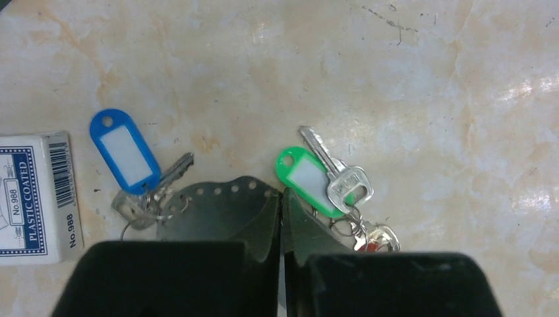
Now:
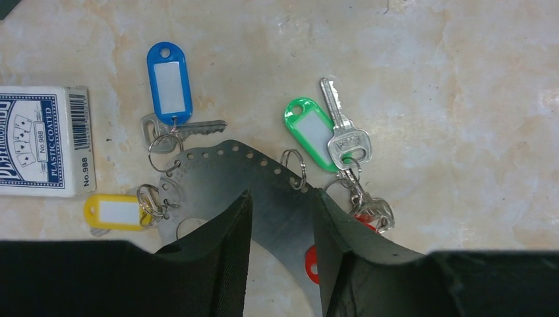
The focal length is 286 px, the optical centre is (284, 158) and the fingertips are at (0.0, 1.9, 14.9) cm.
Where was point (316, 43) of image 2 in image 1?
[328, 76]
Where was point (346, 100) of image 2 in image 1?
[362, 135]
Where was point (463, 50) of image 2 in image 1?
[474, 81]
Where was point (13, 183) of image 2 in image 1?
out of view
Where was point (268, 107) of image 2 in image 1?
[280, 146]
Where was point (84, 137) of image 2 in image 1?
[67, 190]
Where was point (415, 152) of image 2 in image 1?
[433, 184]
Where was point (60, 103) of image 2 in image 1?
[37, 155]
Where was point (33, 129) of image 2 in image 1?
[3, 187]
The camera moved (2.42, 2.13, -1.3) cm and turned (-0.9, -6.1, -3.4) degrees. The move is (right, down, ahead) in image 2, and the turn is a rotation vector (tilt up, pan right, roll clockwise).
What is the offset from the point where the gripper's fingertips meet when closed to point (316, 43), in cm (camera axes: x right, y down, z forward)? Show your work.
Same point in image 1: (328, 76)
Lens distortion: small
Without the rotation = (328, 76) rotated by (0.9, 6.1, 3.4) degrees = (365, 73)
Shift in x = 365 − 316 = 49 px
Pixels from centre = 365 − 284 = 81 px
Depth = (focal length × move right − pixels from centre × move ahead) ÷ shift = (286 × 2.42 − 81 × (-1.3)) ÷ 49 = (692.12 − (-105.3)) ÷ 49 = 797.42 ÷ 49 = 16.3 cm
Right of the camera = (x − centre x) × depth ÷ focal length = (316 − 284) × 16.3 ÷ 286 = 1.8 cm
Down from the camera = (y − centre y) × depth ÷ focal length = (43 − 158) × 16.3 ÷ 286 = -6.6 cm
Offset = (right, down, depth) − fingertips = (1.8, -6.6, 16.3) − (0.0, 1.9, 14.9) = (1.8, -8.5, 1.4) cm
Would the fingertips close on that exact spot? no
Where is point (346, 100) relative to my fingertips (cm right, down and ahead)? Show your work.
Same point in image 1: (362, 135)
Lens distortion: small
Without the rotation = (362, 135) rotated by (0.9, 6.1, 3.4) degrees = (397, 135)
Shift in x = 397 − 346 = 51 px
Pixels from centre = 397 − 284 = 113 px
Depth = (focal length × move right − pixels from centre × move ahead) ÷ shift = (286 × 2.42 − 113 × (-1.3)) ÷ 51 = (692.12 − (-146.9)) ÷ 51 = 839.02 ÷ 51 = 16.5 cm
Right of the camera = (x − centre x) × depth ÷ focal length = (346 − 284) × 16.5 ÷ 286 = 3.6 cm
Down from the camera = (y − centre y) × depth ÷ focal length = (100 − 158) × 16.5 ÷ 286 = -3.3 cm
Offset = (right, down, depth) − fingertips = (3.6, -3.3, 16.5) − (0.0, 1.9, 14.9) = (3.6, -5.2, 1.6) cm
Would the fingertips close on that exact spot? no
